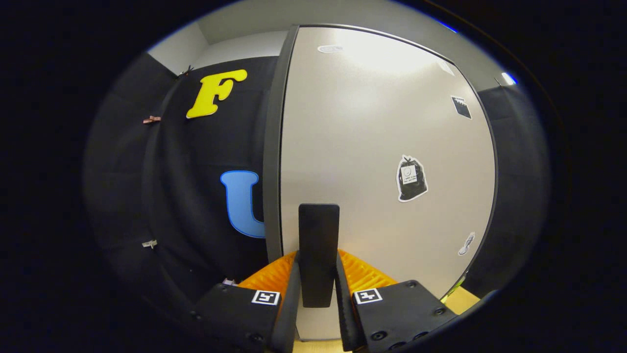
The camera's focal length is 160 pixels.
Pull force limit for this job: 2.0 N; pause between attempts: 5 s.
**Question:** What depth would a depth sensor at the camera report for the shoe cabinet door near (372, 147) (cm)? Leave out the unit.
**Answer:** 14.4

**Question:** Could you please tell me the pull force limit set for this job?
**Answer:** 2.0 N

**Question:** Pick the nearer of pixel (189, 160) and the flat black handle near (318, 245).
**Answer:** flat black handle near (318, 245)

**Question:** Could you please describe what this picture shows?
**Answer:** A gripper with orange fingers is at a flat black piece in front of a large pale panel with stickers, beside dark fabric decorated with a yellow letter F and a blue letter U.

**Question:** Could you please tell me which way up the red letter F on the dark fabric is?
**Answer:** The letter F is actually yellow, and it is roughly upright with a slight tilt.

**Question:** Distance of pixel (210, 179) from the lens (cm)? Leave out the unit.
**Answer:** 53.7

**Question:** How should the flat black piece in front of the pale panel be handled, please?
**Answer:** Please grip it firmly by its sides and move it slowly, without twisting it.

